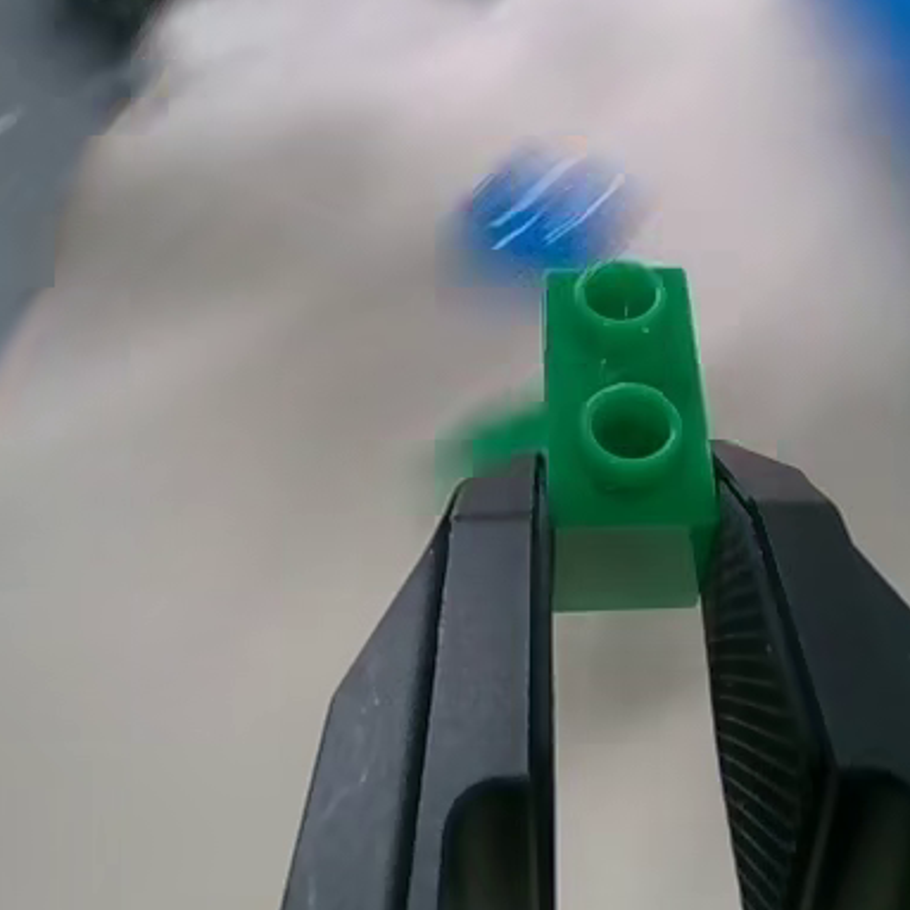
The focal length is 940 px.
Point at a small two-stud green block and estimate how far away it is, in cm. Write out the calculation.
Position in the image: (626, 419)
Edge pixels: (618, 262), (638, 606)
Size in the image = √((638 - 618)² + (606 - 262)²) = 345 px
Physical size ≈ 3.7 cm
Depth = focal length · physical size / size in the image = 940 · 3.7 / 345 = 10.1 cm
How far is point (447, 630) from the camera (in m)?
0.07
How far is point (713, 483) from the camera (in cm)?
8.9
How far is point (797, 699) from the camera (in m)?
0.06
